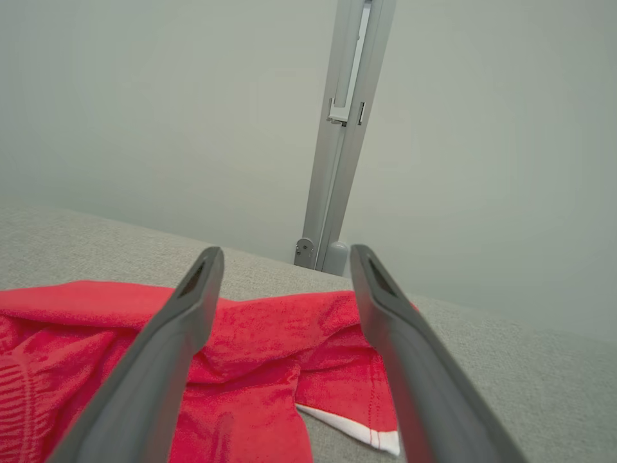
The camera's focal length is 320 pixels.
Order the surface at (286, 79) and the surface at (250, 362) by distance to the camera: which is closest?
Answer: The surface at (250, 362)
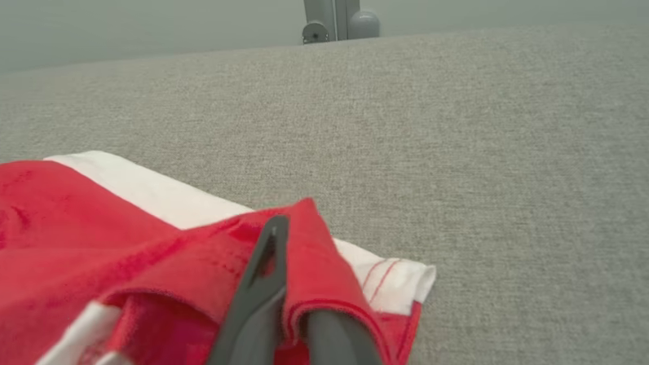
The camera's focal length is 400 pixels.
Order the surface at (460, 343) and the surface at (183, 179) by distance to the camera: which is closest?
Answer: The surface at (460, 343)
